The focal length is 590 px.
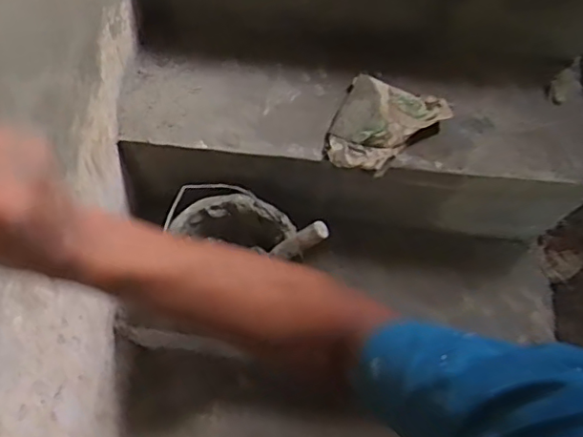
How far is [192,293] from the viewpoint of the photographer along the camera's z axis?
0.442 meters

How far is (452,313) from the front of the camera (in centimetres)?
125.4

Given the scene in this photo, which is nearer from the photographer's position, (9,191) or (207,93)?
(9,191)

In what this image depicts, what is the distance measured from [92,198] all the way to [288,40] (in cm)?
47.6

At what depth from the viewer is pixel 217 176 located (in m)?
1.196

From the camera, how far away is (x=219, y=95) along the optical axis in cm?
108.0

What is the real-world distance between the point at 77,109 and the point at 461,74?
27.66 inches

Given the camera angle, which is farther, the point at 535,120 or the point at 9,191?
the point at 535,120

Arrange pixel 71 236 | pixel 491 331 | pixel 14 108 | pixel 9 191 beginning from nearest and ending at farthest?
pixel 9 191
pixel 71 236
pixel 14 108
pixel 491 331

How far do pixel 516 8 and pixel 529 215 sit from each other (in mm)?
379

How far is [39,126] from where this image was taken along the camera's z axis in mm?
729

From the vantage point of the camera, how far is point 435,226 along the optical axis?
1243 mm

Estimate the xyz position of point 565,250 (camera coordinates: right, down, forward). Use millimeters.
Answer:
(969, 113, 2180)

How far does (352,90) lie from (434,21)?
0.197 metres

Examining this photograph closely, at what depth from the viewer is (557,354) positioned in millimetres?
335

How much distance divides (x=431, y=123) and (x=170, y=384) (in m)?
0.809

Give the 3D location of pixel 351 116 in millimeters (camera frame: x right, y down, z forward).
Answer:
(106, -181, 1060)

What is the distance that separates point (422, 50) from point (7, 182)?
967 mm

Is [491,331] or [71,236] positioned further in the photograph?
[491,331]

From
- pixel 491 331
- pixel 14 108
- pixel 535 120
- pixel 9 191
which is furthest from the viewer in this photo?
pixel 491 331

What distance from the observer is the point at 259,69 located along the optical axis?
1.110 metres

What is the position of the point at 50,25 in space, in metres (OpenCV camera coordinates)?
(-0.312, -0.250, 0.741)

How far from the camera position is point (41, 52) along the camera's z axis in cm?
72.2
